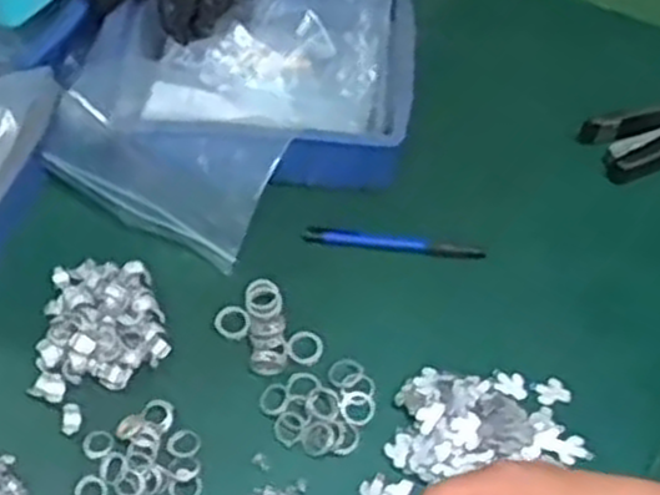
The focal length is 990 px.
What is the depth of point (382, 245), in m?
0.783
